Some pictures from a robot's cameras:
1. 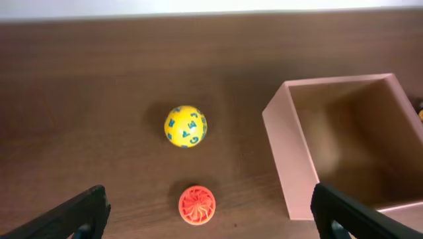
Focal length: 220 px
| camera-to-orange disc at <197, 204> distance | 298 millimetres |
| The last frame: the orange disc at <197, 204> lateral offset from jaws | 21 millimetres to the left |
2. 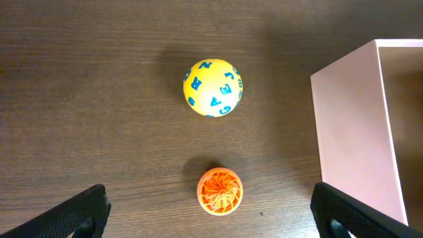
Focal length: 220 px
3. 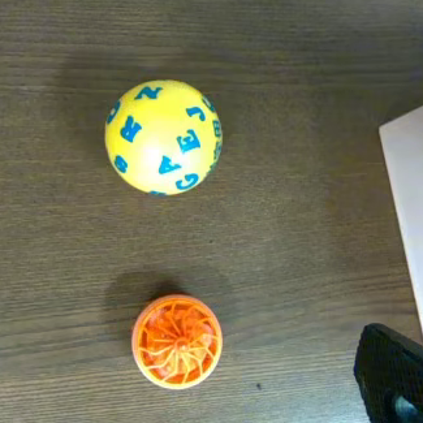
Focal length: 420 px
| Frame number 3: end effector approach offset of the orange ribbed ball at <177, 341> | 106 millimetres |
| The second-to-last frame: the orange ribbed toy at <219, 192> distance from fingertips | 146 millimetres |
